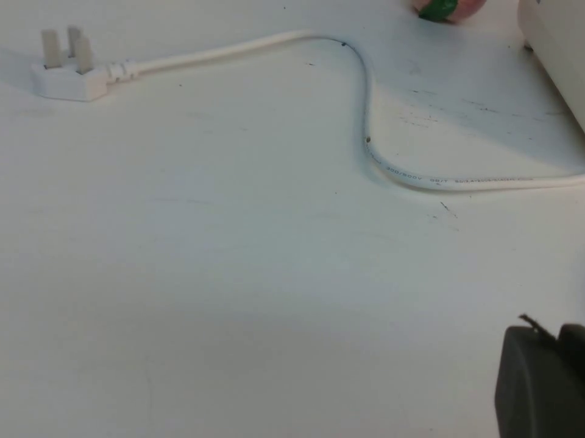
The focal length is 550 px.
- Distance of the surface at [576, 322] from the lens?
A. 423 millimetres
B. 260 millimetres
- B
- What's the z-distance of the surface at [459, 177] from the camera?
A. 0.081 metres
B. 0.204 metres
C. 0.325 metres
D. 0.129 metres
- C
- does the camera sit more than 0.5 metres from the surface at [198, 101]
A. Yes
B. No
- B
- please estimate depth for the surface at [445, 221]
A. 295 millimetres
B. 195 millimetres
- A
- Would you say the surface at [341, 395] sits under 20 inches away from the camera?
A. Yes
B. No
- A
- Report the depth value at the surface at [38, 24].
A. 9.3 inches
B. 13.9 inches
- B
